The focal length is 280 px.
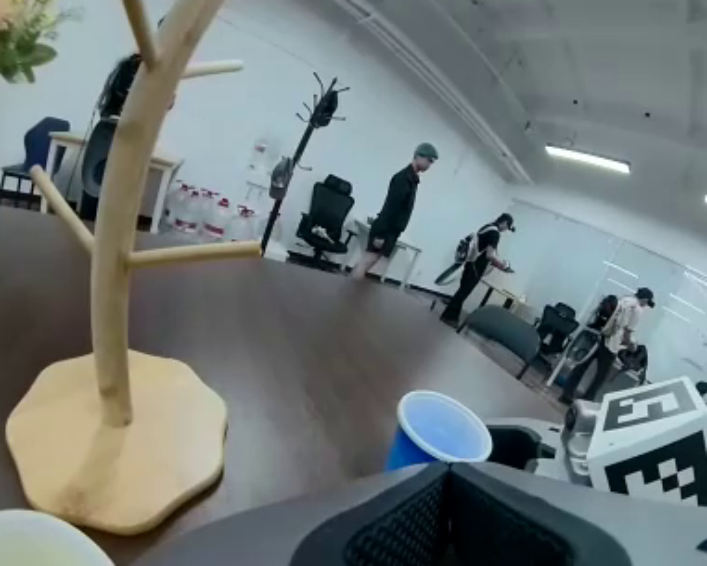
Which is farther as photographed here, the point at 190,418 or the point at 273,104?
the point at 273,104

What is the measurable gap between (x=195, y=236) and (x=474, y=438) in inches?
114.52

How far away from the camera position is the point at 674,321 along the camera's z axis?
202.3cm

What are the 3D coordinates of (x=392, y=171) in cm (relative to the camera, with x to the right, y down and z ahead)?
(44.2, -141.9, 349.8)

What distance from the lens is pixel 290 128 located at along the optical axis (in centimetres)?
285.1

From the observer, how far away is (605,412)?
3.97 inches

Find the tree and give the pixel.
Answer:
(127, 227)

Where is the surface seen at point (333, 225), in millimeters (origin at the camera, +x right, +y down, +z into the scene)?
(-233, -636, 3202)

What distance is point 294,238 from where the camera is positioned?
3.319 metres

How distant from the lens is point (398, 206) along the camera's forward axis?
232.1 cm

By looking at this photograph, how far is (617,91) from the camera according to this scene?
2.047 meters

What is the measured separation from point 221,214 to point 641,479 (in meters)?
2.958

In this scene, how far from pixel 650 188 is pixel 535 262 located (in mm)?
2190

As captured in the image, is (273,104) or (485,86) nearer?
(273,104)

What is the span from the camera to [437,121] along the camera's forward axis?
3.446m

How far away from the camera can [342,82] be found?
9.302ft

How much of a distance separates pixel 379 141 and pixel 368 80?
2.334 ft

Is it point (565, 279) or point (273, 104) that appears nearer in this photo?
point (273, 104)
